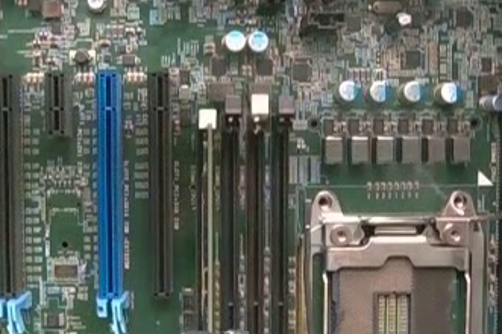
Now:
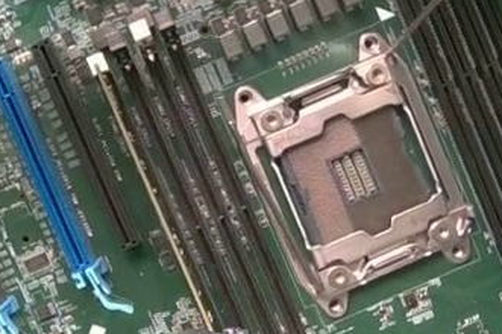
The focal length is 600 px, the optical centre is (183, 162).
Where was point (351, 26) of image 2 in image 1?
[448, 178]
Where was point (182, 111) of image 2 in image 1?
[262, 190]
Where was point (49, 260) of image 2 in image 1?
[78, 273]
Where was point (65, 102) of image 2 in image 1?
[160, 137]
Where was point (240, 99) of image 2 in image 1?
[319, 201]
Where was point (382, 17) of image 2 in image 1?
[481, 182]
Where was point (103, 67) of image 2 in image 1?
[213, 124]
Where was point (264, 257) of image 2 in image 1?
out of view
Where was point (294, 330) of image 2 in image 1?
out of view
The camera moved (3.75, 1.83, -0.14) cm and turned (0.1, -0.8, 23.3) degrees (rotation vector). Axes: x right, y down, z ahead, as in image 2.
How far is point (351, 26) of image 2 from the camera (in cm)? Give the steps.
Same point in image 1: (448, 178)
Lens distortion: small
Without the rotation = (448, 178) rotated by (-0.1, 0.8, -23.3) degrees = (443, 71)
Disparity in x = 443 - 351 = 92 px
Pixels from centre = 443 - 183 = 260 px
Depth = (focal length * move right - pixels from centre * move ahead) / disparity = (600 * 3.75 - 260 * (-0.14)) / 92 = (2250 - (-36.4)) / 92 = 2286.4 / 92 = 24.9 cm
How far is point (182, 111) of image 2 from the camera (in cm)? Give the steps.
Same point in image 1: (262, 190)
Lens distortion: small
Without the rotation = (262, 190) rotated by (-0.1, 0.8, -23.3) degrees = (275, 156)
Disparity in x = 275 - 182 = 93 px
Pixels from centre = 275 - 183 = 92 px
Depth = (focal length * move right - pixels from centre * move ahead) / disparity = (600 * 3.75 - 92 * (-0.14)) / 93 = (2250 - (-12.88)) / 93 = 2262.88 / 93 = 24.3 cm
